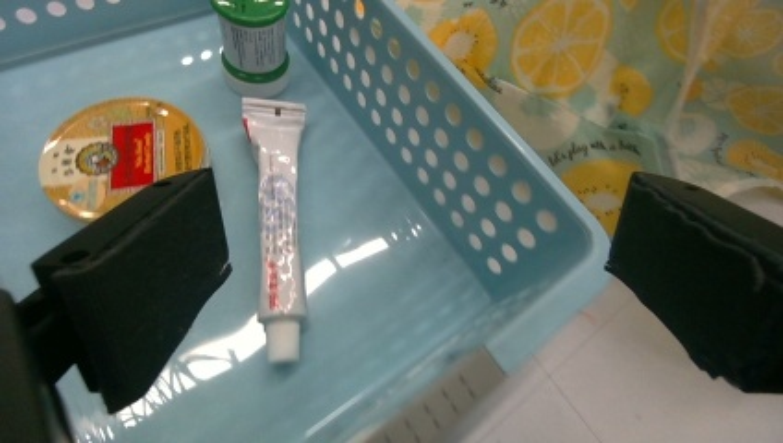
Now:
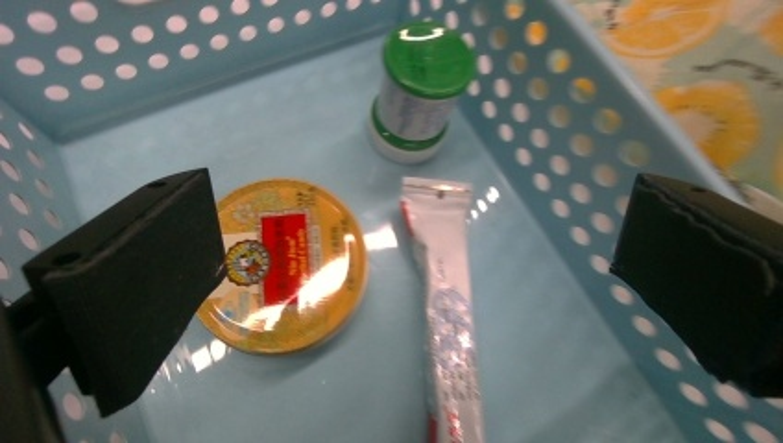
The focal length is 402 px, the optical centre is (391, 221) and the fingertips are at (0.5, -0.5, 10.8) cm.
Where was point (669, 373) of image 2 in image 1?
[461, 232]
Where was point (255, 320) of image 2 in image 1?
[102, 200]
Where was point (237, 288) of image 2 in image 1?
[87, 177]
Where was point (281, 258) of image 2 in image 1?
[129, 155]
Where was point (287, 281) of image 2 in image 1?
[133, 171]
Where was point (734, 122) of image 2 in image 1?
[482, 35]
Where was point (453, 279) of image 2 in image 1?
[282, 170]
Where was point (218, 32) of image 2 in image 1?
out of view
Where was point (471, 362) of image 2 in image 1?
[291, 226]
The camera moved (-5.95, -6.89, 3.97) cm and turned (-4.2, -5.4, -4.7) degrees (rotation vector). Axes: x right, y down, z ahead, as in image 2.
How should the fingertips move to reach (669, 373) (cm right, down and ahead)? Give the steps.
In image 1: (461, 232)
Lens distortion: small
Corrected for the turn = (461, 232) rotated by (4.2, 5.4, 4.7) degrees = (501, 210)
Disparity in x = 501 − 669 = -168 px
Pixels from centre = 501 − 391 = 110 px
Depth = (focal length × move right − pixels from centre × move ahead) / disparity = (402 × (-5.95) − 110 × 3.97) / (-168) = (-2391.9 − 436.7) / (-168) = -2828.6 / (-168) = 16.8 cm
Right of the camera = (x − centre x) × depth / focal length = (669 − 391) × 16.8 / 402 = 11.6 cm
Down from the camera = (y − centre y) × depth / focal length = (373 − 221) × 16.8 / 402 = 6.4 cm
Offset = (right, down, depth) − fingertips = (11.6, 6.4, 16.8) − (0.5, -0.5, 10.8) = (11.1, 6.9, 6.0) cm
If I closed now, would that point be between the fingertips? no
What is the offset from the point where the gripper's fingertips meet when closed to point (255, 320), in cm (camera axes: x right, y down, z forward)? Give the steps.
In image 1: (102, 200)
Lens distortion: small
Corrected for the turn = (102, 200) rotated by (4.2, 5.4, 4.7) degrees = (158, 151)
Disparity in y = 151 − 320 = -169 px
Pixels from centre = 151 − 221 = -70 px
Depth = (focal length × move down − pixels from centre × move ahead) / disparity = (402 × (-6.89) − (-70) × 3.97) / (-169) = (-2769.78 − (-277.9)) / (-169) = -2491.88 / (-169) = 14.7 cm
Right of the camera = (x − centre x) × depth / focal length = (255 − 391) × 14.7 / 402 = -5.0 cm
Down from the camera = (y − centre y) × depth / focal length = (320 − 221) × 14.7 / 402 = 3.6 cm
Offset = (right, down, depth) − fingertips = (-5.0, 3.6, 14.7) − (0.5, -0.5, 10.8) = (-5.5, 4.1, 3.9) cm
If I closed now, would that point be between the fingertips? no
